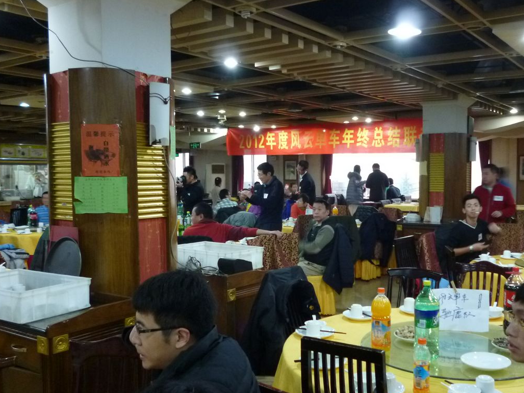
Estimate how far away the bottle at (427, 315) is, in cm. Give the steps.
Opposite edges: (431, 282), (429, 353)
Actual size: about 30.6 cm
Apparent size = sqrt((431 - 429)^2 + (353 - 282)^2) = 71 px
Focal length: about 540 px
Depth = focal length * actual size / apparent size = 540 * 30.6 / 71 = 232.7 cm
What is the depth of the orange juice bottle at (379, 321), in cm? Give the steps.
Opposite edges: (381, 287), (381, 350)
Actual size: about 28.1 cm
Apparent size = 350 - 287 = 63 px
Depth = focal length * actual size / apparent size = 540 * 28.1 / 63 = 240.9 cm
